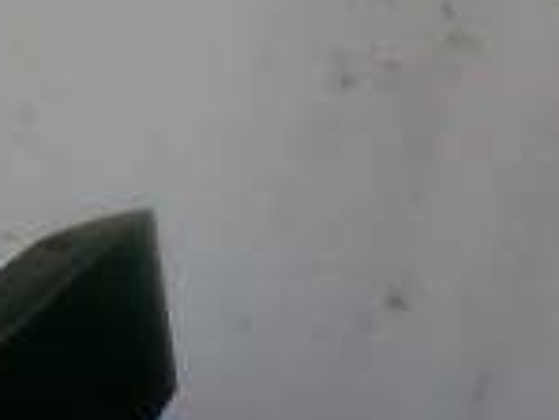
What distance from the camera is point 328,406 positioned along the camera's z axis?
0.961ft

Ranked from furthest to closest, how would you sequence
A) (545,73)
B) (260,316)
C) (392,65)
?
1. (260,316)
2. (392,65)
3. (545,73)

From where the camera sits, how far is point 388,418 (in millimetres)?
284

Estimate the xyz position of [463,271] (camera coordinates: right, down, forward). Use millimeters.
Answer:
(61, 21, 266)

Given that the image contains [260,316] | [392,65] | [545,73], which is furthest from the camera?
[260,316]

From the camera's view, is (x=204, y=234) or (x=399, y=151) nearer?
(x=399, y=151)

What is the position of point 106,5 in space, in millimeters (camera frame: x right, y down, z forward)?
(-58, -72, 306)

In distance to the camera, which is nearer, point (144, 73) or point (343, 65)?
point (343, 65)

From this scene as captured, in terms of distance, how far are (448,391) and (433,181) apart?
7.3 centimetres

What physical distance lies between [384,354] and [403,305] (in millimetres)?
19

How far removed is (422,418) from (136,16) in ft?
0.56

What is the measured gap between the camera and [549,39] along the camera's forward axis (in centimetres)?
24.4

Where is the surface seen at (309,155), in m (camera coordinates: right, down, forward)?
(0.011, -0.018, 0.282)

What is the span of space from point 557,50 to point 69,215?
18.9 centimetres

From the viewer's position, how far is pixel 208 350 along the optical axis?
1.016 feet

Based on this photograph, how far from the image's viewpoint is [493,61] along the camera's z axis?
25.2 cm

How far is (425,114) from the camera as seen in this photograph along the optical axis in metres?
0.26

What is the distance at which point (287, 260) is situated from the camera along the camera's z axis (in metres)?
0.29

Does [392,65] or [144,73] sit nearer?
[392,65]

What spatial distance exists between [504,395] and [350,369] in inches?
2.16

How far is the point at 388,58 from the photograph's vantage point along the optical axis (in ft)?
0.87

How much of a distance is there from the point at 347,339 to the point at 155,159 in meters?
0.09

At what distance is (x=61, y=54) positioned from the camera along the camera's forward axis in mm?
316
